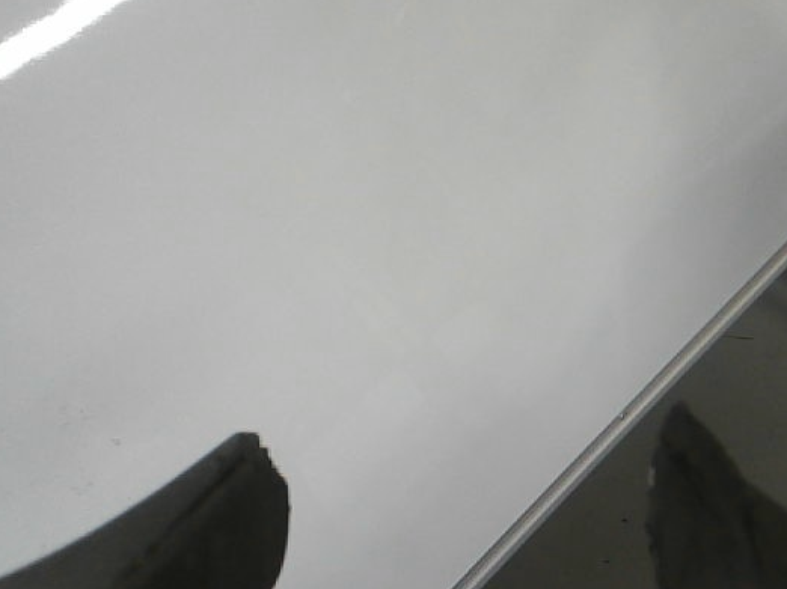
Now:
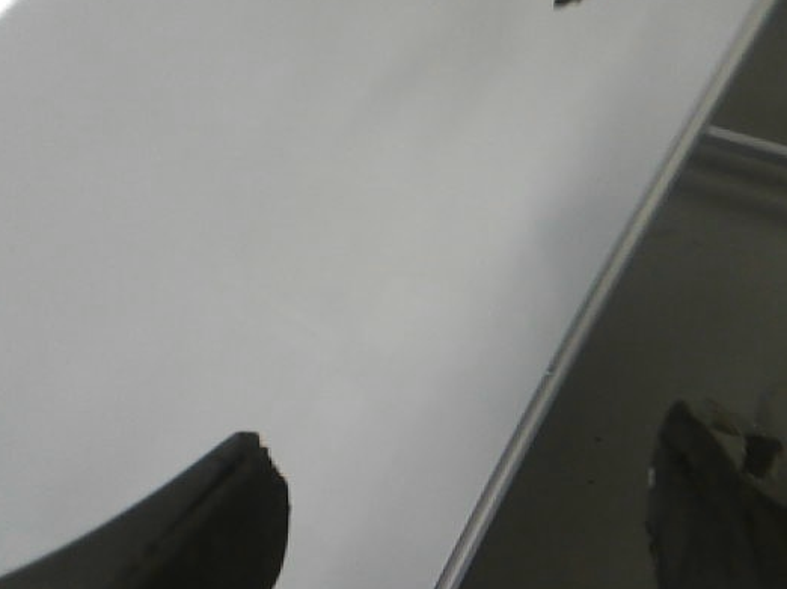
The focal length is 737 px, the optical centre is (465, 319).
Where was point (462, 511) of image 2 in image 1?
[497, 526]
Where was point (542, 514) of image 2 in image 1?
[546, 576]
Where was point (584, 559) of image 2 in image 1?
out of view
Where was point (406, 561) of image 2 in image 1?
[435, 554]
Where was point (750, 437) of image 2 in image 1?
hidden
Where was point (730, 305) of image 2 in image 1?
out of view
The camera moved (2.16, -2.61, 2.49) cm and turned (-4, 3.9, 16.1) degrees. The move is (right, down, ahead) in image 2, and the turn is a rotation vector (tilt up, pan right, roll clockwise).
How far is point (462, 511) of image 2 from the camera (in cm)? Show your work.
In image 1: (497, 526)
Lens distortion: small
Corrected for the turn = (497, 526) rotated by (4, -3.9, -16.1) degrees = (495, 462)
Parallax in y = 462 - 511 = -49 px
Pixels from centre = 462 - 319 = 143 px
Depth = (focal length · move down - pixels from centre · move ahead) / parallax = (737 · (-2.61) - 143 · 2.49) / (-49) = (-1923.57 - 356.07) / (-49) = -2279.64 / (-49) = 46.5 cm
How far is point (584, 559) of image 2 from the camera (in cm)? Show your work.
In image 1: out of view, so can't triangulate
Estimated depth ≈ 111.0 cm
